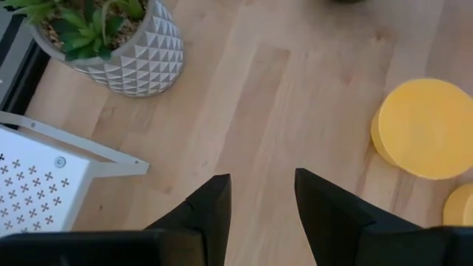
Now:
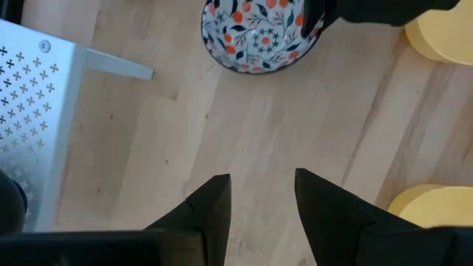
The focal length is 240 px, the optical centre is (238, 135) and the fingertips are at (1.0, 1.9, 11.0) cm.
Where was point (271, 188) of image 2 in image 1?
out of view
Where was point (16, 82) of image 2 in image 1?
[22, 194]
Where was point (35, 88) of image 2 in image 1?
[40, 200]
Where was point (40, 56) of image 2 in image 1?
[53, 171]
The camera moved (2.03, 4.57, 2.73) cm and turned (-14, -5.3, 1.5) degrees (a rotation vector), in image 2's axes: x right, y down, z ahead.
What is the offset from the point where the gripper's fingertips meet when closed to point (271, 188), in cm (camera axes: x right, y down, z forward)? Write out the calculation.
Same point in image 1: out of view, so can't triangulate
Estimated depth ≈ 31.2 cm
Right of the camera = (x - centre x) × depth / focal length = (271 - 238) × 31.2 / 240 = 4.3 cm
Down from the camera = (y - centre y) × depth / focal length = (188 - 135) × 31.2 / 240 = 6.9 cm
From the fingertips = (right, down, depth) - fingertips = (4.3, 6.9, 31.2) - (1.0, 1.9, 11.0) = (3.3, 5.0, 20.2) cm
Between the fingers? no
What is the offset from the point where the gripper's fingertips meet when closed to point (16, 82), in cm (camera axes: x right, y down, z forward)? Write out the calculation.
Same point in image 1: (22, 194)
Lens distortion: small
Without the rotation = (22, 194) rotated by (14, 5.3, -1.5) degrees = (65, 137)
Shift in y = 137 - 82 = 55 px
Pixels from centre = 137 - 135 = 2 px
Depth = (focal length × move down - pixels from centre × move ahead) / shift = (240 × 4.57 - 2 × 2.73) / 55 = (1096.8 - 5.46) / 55 = 1091.34 / 55 = 19.8 cm
Right of the camera ≈ -18.6 cm
Down from the camera ≈ -4.5 cm
From the fingertips = (right, down, depth) - fingertips = (-18.6, -4.5, 19.8) - (1.0, 1.9, 11.0) = (-19.6, -6.4, 8.8) cm
Between the fingers? no
